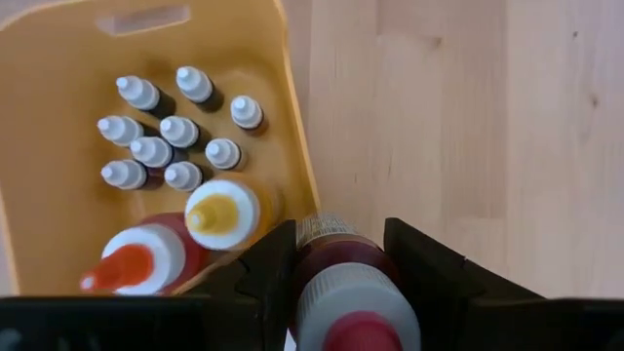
A person facing the same way as the camera: which side of the yellow-capped bottle at (232,213) is the white cap at (137,91) on for them, left or right?
Left
Which way would a fan aimed from the white cap at (137,91) at the yellow-capped bottle at (232,213) push the air, left or right as seen by the camera?
Right
